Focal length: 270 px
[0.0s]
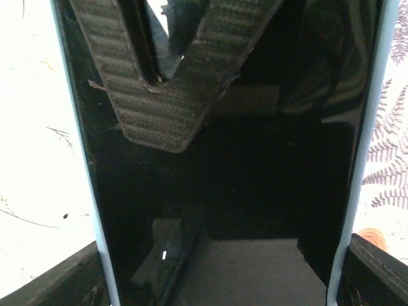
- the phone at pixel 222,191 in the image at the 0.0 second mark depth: 75mm
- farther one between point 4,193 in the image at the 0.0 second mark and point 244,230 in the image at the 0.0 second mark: Point 4,193 in the image at the 0.0 second mark
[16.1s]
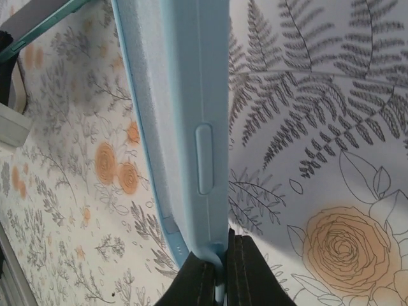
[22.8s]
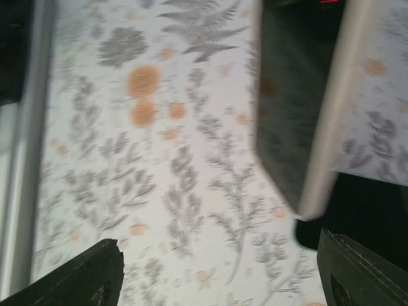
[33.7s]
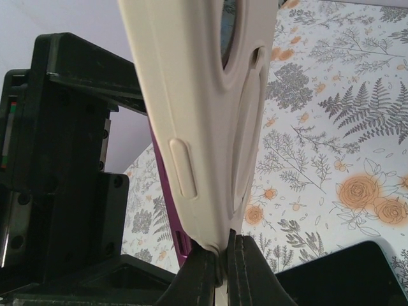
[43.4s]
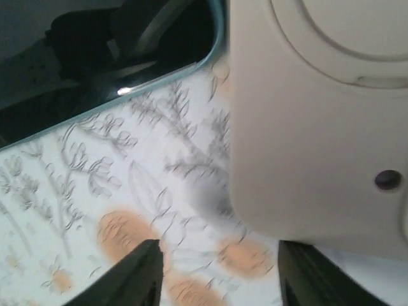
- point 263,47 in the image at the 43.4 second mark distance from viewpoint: 64mm
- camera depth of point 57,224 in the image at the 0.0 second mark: 156mm
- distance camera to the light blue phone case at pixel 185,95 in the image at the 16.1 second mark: 52mm
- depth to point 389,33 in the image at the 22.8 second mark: 261mm
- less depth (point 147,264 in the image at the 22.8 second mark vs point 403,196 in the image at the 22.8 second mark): Point 403,196 in the image at the 22.8 second mark
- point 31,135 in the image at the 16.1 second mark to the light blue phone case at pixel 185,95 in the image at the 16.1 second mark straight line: 431mm
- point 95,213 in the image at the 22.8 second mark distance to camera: 283mm
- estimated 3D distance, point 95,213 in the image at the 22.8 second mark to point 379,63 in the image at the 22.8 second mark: 319mm
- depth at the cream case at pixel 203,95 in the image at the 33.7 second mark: 53mm
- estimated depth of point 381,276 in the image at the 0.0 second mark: 65mm
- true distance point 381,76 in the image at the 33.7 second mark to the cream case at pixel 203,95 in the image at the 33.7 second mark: 412mm
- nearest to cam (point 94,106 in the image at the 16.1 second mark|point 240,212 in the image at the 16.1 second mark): Point 240,212 in the image at the 16.1 second mark
